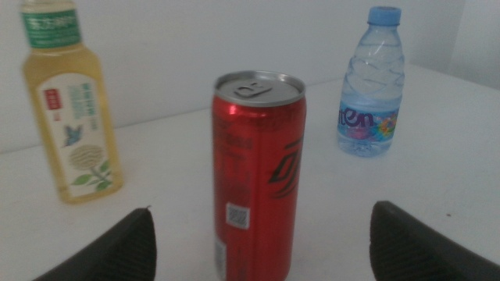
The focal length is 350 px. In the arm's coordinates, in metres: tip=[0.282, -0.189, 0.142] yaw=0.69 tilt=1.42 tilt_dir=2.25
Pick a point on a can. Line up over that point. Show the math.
Can: at (255, 176)
Where the gripper would land: below the picture
Error right in the picture ~ 0.001 m
Error up in the picture ~ 0.075 m
Picture right, in the arm's axes = (cos(yaw), sin(yaw)) = (cos(0.69), sin(0.69)) = (0.771, 0.637)
Picture up, in the arm's axes = (-sin(yaw), cos(yaw)) = (-0.637, 0.771)
Move = error right * picture right + error up * picture up = 0.001 * (0.771, 0.637) + 0.075 * (-0.637, 0.771) = (-0.047, 0.058) m
Target = tip + move = (0.282, -0.189) + (-0.047, 0.058) = (0.235, -0.131) m
Length of the move = sqrt((-0.047)**2 + 0.058**2) = 0.075 m
Already lined up (within 0.02 m)? 0.075 >= 0.02, so no
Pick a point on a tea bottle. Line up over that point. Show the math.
Tea bottle: at (71, 105)
Where the gripper would land: below the picture
Error right in the picture ~ -0.149 m
Error up in the picture ~ 0.184 m
Picture right, in the arm's axes = (cos(yaw), sin(yaw)) = (cos(0.69), sin(0.69)) = (0.771, 0.637)
Picture up, in the arm's axes = (-sin(yaw), cos(yaw)) = (-0.637, 0.771)
Move = error right * picture right + error up * picture up = -0.149 * (0.771, 0.637) + 0.184 * (-0.637, 0.771) = (-0.232, 0.047) m
Target = tip + move = (0.282, -0.189) + (-0.232, 0.047) = (0.050, -0.142) m
Length of the move = sqrt((-0.232)**2 + 0.047**2) = 0.237 m
Already lined up (within 0.02 m)? 0.237 >= 0.02, so no
